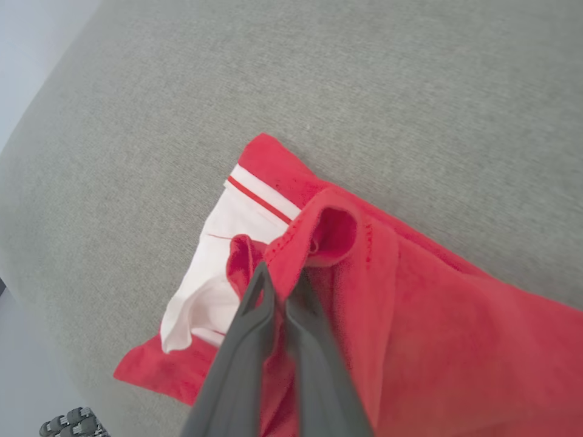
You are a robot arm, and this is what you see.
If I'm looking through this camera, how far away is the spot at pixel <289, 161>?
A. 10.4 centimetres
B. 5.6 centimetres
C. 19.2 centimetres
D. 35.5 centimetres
C. 19.2 centimetres
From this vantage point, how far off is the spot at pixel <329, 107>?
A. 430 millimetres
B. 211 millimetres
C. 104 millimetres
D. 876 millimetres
B. 211 millimetres
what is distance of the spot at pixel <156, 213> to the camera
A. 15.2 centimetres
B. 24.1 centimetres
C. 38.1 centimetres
B. 24.1 centimetres
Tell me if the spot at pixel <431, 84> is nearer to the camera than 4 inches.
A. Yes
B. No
B. No
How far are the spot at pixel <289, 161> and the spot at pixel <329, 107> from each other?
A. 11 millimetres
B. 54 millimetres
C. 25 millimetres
B. 54 millimetres
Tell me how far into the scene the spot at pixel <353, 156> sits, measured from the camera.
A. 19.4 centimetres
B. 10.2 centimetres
A. 19.4 centimetres
